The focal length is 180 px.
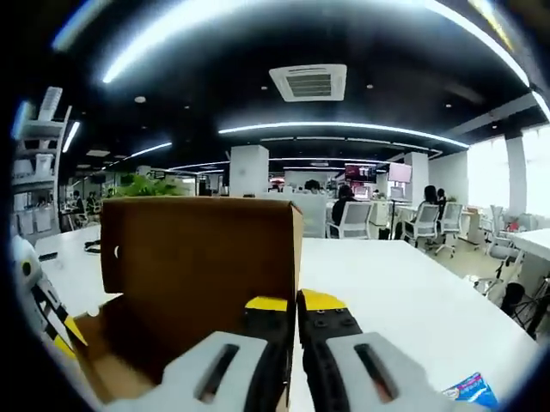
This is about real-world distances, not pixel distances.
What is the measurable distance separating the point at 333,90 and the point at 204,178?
14.406 feet

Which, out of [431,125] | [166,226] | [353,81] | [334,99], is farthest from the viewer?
[431,125]

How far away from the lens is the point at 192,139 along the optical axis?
410.8cm

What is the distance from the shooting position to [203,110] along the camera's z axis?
2790 millimetres

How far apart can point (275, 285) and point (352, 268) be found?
544mm

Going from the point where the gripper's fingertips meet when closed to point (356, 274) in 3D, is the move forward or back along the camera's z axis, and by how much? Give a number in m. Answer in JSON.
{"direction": "forward", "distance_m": 0.402}

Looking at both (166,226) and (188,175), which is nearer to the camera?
(166,226)

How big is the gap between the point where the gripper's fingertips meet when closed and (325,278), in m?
0.425

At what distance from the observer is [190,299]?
0.428 feet

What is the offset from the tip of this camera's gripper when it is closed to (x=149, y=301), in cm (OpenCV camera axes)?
(-17.6, 5.4, 1.6)

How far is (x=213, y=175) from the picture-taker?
201.64 inches

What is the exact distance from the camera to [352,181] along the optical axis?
334.0 centimetres

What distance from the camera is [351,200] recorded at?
90.50 inches

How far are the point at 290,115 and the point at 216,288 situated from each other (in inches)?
148.72

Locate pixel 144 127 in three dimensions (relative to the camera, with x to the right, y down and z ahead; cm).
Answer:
(-330.6, -186.8, 279.1)

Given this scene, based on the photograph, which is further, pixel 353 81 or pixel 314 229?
pixel 353 81

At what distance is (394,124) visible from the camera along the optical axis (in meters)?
3.318

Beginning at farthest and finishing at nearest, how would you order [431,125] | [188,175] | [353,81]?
[188,175]
[431,125]
[353,81]

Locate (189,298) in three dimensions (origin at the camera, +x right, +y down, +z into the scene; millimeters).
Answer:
(-91, 81, 131)

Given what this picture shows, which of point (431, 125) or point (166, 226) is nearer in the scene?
point (166, 226)

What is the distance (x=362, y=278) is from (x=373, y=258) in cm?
19.4

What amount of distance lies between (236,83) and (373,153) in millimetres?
4698

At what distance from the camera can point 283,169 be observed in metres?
5.151

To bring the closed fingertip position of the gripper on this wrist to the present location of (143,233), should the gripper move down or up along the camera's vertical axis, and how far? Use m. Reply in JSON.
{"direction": "up", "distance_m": 0.032}

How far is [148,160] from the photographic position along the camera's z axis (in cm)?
456.2

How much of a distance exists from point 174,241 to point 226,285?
0.058m

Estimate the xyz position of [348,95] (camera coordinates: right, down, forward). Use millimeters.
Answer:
(980, -1908, 2481)
